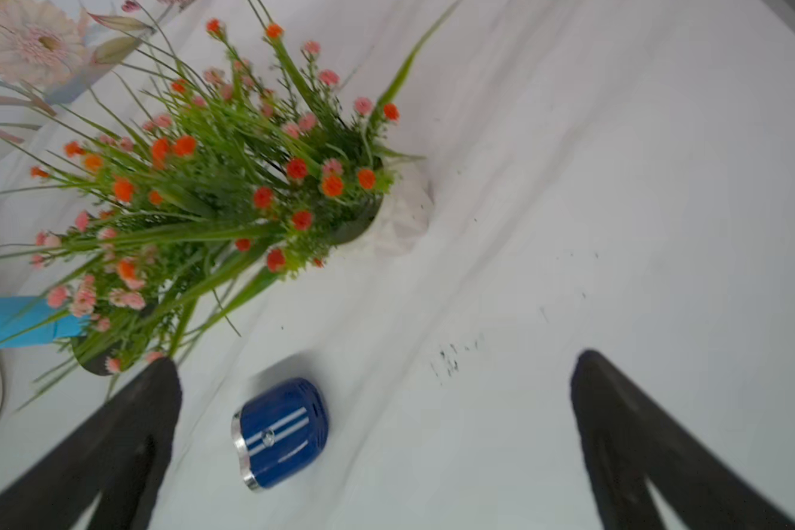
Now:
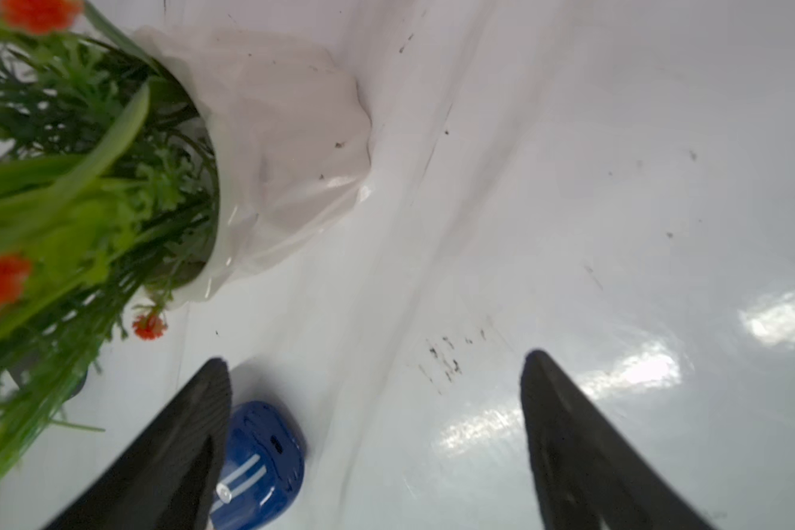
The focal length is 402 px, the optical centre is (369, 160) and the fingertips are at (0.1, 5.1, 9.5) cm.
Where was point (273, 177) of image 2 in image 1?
[400, 204]
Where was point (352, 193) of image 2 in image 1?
[415, 240]
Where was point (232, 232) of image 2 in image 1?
[380, 220]
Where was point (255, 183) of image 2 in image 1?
[394, 201]
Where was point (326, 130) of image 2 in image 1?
[418, 197]
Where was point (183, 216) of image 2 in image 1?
[361, 207]
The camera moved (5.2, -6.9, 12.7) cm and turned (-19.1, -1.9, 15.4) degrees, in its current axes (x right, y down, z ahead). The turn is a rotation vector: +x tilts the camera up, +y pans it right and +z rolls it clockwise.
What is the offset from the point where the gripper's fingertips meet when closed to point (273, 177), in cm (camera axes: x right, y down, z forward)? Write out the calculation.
Same point in image 1: (400, 204)
Lens distortion: small
With the camera's turn undone = (400, 204) rotated by (19.1, 1.9, -15.4) degrees = (407, 58)
Disparity in x = 407 − 273 = 134 px
Pixels from centre = 407 − 369 = 38 px
Depth = (focal length × move right − pixels from centre × move ahead) ÷ disparity = (402 × 5.2 − 38 × 12.7) ÷ 134 = (2090.4 − 482.6) ÷ 134 = 1607.8 ÷ 134 = 12.0 cm
Right of the camera = (x − centre x) × depth ÷ focal length = (273 − 369) × 12.0 ÷ 402 = -2.9 cm
Down from the camera = (y − centre y) × depth ÷ focal length = (177 − 160) × 12.0 ÷ 402 = 0.5 cm
From the fingertips = (right, down, depth) − fingertips = (-2.9, 0.5, 12.0) − (0.1, 5.1, 9.5) = (-3.0, -4.6, 2.5) cm
Between the fingers? no
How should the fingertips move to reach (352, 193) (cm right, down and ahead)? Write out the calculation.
Same point in image 1: (415, 240)
Lens distortion: small
With the camera's turn undone = (415, 240) rotated by (19.1, 1.9, -15.4) degrees = (430, 89)
Disparity in y = 89 − 193 = -104 px
Pixels from centre = 89 − 160 = -71 px
Depth = (focal length × move down − pixels from centre × move ahead) ÷ disparity = (402 × (-6.9) − (-71) × 12.7) ÷ (-104) = (-2773.8 − (-901.7)) ÷ (-104) = -1872.1 ÷ (-104) = 18.0 cm
Right of the camera = (x − centre x) × depth ÷ focal length = (352 − 369) × 18.0 ÷ 402 = -0.8 cm
Down from the camera = (y − centre y) × depth ÷ focal length = (193 − 160) × 18.0 ÷ 402 = 1.5 cm
From the fingertips = (right, down, depth) − fingertips = (-0.8, 1.5, 18.0) − (0.1, 5.1, 9.5) = (-0.9, -3.6, 8.5) cm
Between the fingers? no
